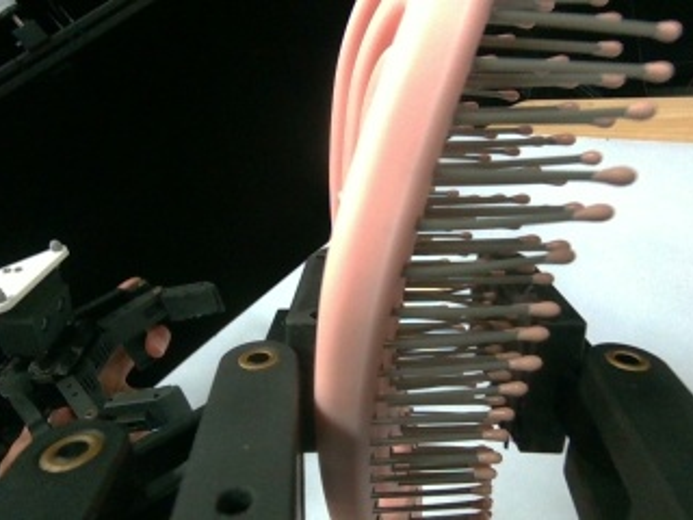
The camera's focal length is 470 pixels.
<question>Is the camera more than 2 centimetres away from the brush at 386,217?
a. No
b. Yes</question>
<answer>b</answer>
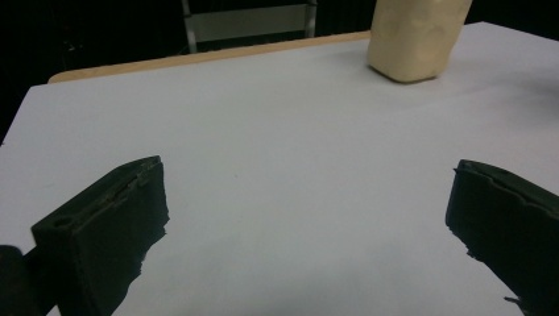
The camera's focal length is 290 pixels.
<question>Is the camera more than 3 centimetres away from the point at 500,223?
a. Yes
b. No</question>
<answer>a</answer>
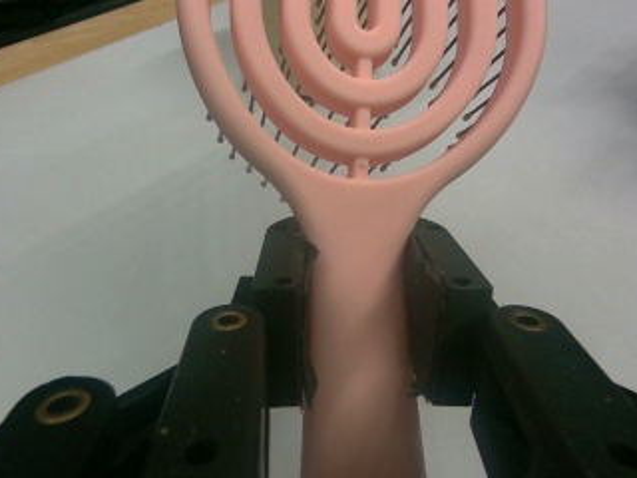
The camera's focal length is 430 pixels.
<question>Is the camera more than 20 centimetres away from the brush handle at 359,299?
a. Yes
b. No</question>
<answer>b</answer>
